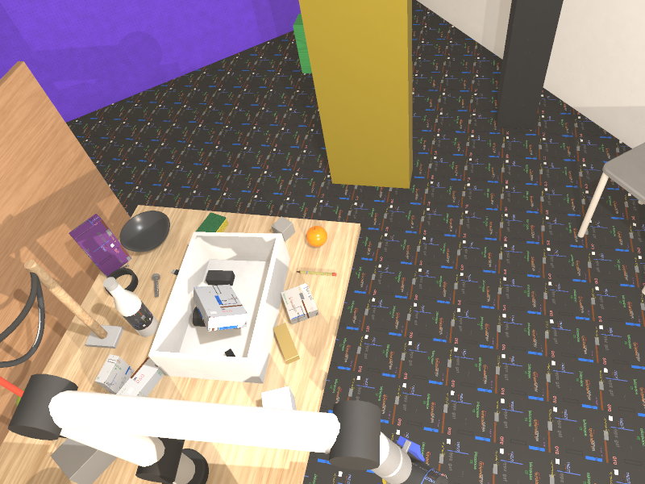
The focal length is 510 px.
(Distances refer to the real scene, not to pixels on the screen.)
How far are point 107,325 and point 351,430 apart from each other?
0.925 meters

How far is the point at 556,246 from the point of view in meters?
2.453

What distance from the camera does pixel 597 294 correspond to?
227.2 centimetres

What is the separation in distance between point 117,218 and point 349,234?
822mm

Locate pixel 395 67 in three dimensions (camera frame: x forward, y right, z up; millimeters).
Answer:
(2224, 320, 765)

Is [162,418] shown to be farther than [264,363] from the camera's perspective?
No

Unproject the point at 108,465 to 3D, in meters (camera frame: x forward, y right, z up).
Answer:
(1.189, -0.501, -0.522)

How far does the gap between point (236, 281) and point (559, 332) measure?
1.489 meters

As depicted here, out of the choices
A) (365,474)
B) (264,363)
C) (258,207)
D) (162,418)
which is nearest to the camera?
(162,418)

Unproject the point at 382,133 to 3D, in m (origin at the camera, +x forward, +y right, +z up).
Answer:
(2.540, 0.300, 0.542)

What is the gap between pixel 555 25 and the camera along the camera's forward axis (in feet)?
8.052

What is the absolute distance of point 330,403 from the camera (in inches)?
84.36

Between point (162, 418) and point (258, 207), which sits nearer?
point (162, 418)

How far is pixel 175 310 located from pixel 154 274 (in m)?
0.222

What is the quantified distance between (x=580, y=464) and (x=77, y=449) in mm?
1704

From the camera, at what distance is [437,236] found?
2590 millimetres

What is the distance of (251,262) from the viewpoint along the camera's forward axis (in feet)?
4.909

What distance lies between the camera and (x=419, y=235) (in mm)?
2612

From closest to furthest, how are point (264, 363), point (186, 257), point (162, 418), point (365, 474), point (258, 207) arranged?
point (162, 418) < point (264, 363) < point (186, 257) < point (365, 474) < point (258, 207)

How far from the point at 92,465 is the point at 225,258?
627 mm

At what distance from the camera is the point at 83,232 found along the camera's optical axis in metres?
1.403

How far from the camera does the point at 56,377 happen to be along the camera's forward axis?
2.712 ft
